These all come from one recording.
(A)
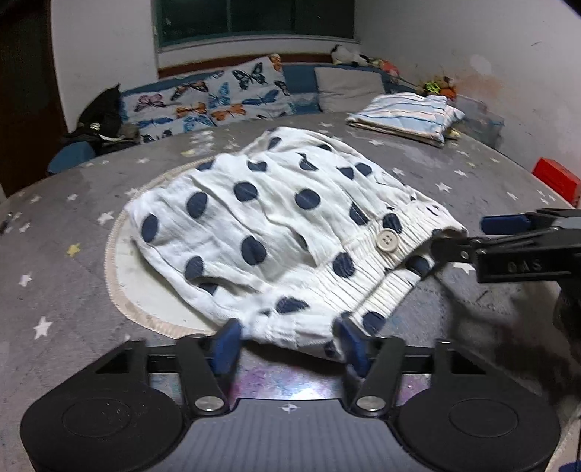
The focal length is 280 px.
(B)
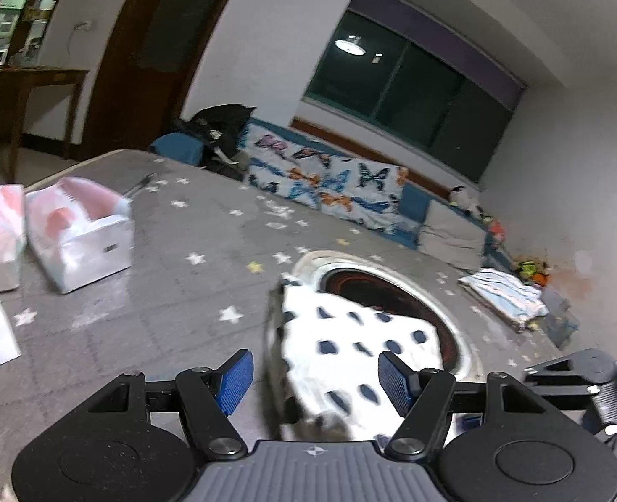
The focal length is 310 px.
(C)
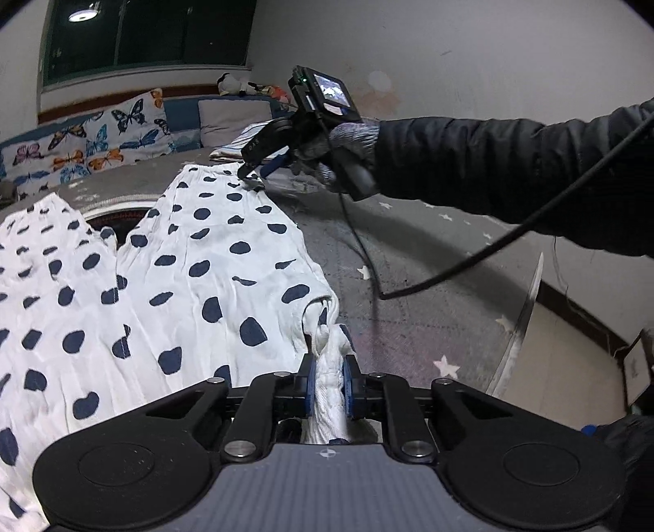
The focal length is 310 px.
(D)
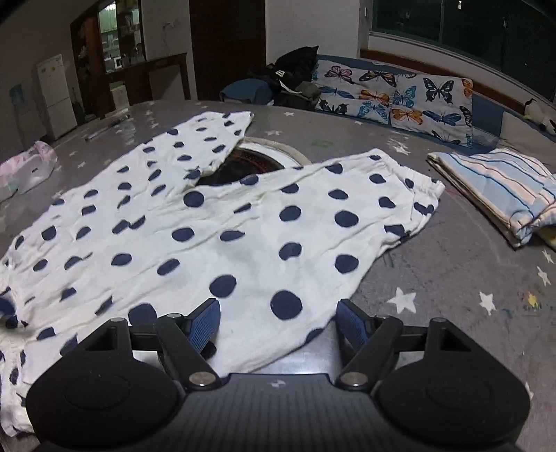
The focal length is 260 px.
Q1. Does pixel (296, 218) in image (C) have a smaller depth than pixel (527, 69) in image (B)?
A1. Yes.

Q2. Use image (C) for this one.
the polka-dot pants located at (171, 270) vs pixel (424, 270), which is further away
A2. Pixel (424, 270).

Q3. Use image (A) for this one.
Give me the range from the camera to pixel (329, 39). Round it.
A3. 233 cm.

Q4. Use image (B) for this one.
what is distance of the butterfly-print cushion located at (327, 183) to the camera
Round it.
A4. 202 cm.

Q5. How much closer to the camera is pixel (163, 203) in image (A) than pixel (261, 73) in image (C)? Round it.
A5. 219 cm.

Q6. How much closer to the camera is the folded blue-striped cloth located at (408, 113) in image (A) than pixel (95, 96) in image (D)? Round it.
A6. 252 cm.

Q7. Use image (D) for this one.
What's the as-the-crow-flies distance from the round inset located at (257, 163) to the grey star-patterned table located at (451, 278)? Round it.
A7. 26 cm.

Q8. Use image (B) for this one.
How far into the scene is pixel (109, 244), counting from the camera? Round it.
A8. 26 cm.

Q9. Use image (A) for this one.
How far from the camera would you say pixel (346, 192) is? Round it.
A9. 22 cm.

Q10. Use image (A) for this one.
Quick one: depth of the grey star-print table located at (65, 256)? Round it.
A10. 23 cm.

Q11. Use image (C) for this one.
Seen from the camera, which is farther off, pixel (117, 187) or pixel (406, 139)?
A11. Pixel (117, 187).

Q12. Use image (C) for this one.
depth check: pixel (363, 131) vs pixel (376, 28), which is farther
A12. Pixel (376, 28).

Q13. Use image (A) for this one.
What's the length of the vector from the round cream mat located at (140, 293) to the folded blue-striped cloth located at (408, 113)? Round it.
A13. 55 cm.

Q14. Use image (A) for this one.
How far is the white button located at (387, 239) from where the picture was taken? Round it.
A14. 20 cm.

